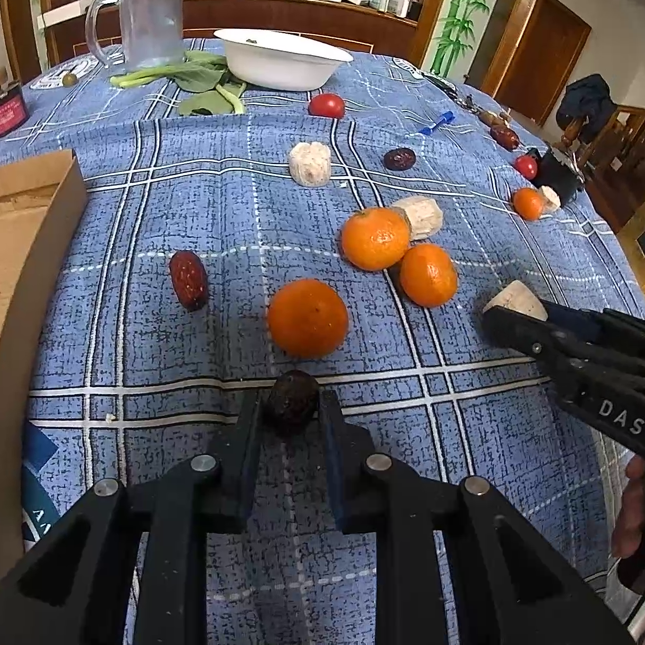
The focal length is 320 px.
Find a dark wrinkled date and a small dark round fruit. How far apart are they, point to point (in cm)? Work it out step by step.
Dark wrinkled date: pixel (188, 273), depth ~ 13.9 cm
Small dark round fruit: pixel (290, 406), depth ~ 11.4 cm
Difference across the image ~ 6.9 cm
Depth difference = 13.9 - 11.4 = 2.5 cm
Total distance = sqrt(difference across the image**2 + depth difference**2) = sqrt(6.9**2 + 2.5**2) = 7.3 cm
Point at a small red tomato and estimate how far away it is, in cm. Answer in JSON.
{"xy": [323, 105], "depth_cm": 24.3}
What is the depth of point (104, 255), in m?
0.155
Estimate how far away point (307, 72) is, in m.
0.254
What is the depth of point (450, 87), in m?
0.416
